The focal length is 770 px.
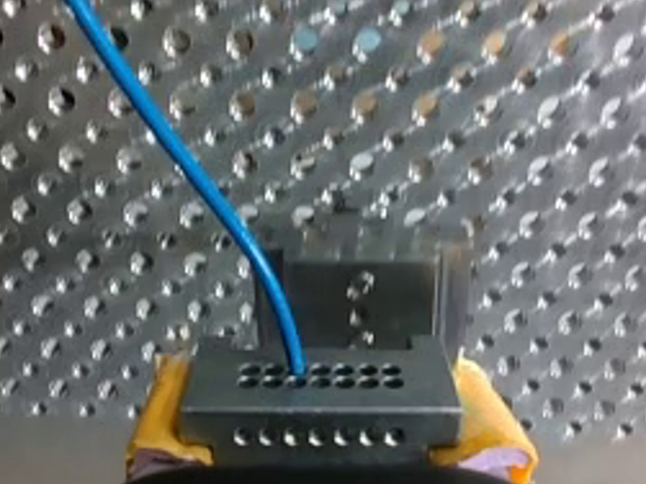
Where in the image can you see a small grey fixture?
[359,294]

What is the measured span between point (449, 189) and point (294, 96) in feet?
0.205

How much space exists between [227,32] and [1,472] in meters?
0.226

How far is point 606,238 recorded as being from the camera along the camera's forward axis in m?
0.278

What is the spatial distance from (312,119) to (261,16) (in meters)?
0.037

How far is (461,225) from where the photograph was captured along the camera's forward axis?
278 millimetres

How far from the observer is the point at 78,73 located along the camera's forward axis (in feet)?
0.848

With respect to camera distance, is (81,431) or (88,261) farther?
(81,431)

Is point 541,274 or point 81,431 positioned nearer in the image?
point 541,274

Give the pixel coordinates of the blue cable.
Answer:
(173,148)

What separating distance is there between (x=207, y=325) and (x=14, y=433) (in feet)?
0.348

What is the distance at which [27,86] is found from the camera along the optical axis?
26.0 cm

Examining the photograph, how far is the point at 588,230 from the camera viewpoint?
0.919 feet

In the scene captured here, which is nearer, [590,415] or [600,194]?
[600,194]

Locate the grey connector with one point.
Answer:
[320,400]

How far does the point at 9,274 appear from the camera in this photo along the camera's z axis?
29.5cm

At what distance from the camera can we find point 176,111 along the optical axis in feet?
0.864

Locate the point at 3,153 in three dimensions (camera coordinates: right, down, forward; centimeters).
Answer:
(-11.2, -3.1, 27.2)

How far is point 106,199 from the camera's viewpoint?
278 mm

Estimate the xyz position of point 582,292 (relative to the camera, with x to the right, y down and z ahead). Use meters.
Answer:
(0.097, 0.019, 0.290)
